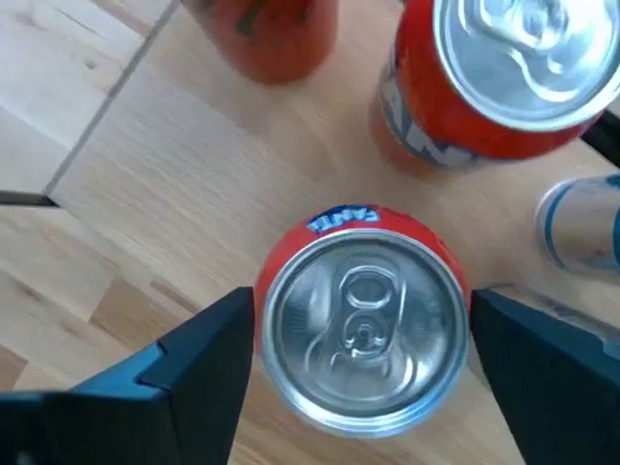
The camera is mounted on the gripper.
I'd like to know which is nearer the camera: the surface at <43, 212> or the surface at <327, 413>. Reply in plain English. It's the surface at <327, 413>.
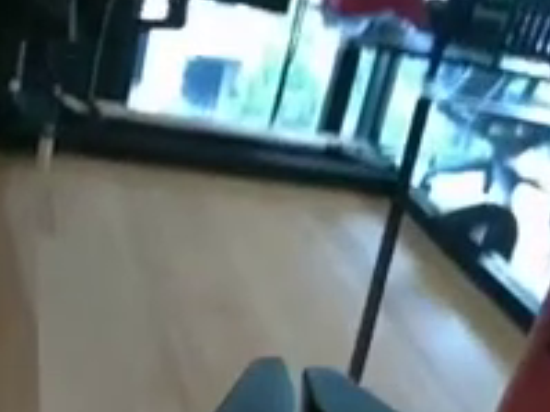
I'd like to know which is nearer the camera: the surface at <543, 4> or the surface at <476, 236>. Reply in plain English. It's the surface at <476, 236>.
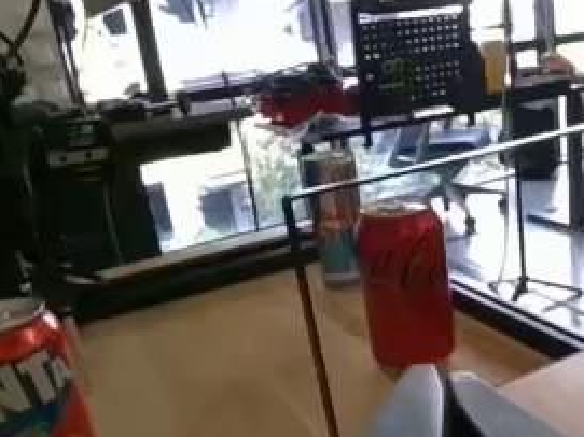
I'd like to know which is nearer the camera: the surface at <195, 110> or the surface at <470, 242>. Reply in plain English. It's the surface at <195, 110>.
